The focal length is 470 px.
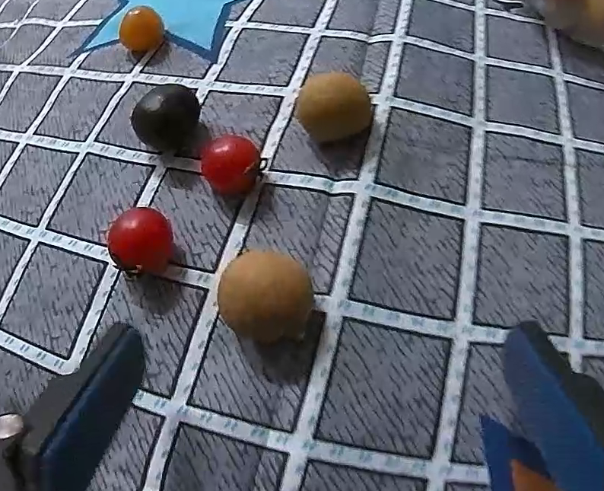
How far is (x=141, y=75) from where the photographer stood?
199 millimetres

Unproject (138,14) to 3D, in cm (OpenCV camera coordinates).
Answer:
(-8.1, -10.9, 19.6)

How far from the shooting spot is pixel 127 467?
0.401ft

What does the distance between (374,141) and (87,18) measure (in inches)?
7.40

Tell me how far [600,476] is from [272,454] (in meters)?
0.088

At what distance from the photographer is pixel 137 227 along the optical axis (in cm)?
13.9

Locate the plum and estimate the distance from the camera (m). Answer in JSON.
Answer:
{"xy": [165, 118], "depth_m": 0.162}

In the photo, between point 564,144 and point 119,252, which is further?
point 564,144

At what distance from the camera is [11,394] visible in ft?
0.436

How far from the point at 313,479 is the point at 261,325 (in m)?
0.046

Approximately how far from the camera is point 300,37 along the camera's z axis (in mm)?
203

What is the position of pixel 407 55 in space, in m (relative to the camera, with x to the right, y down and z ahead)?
(0.047, -0.084, 0.193)

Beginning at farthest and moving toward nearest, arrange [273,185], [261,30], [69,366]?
[261,30] → [273,185] → [69,366]

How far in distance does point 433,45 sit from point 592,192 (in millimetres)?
99

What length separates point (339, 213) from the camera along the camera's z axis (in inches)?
6.21

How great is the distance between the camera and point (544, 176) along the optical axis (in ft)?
0.523

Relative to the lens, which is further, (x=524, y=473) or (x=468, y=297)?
(x=468, y=297)

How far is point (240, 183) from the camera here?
0.512 ft
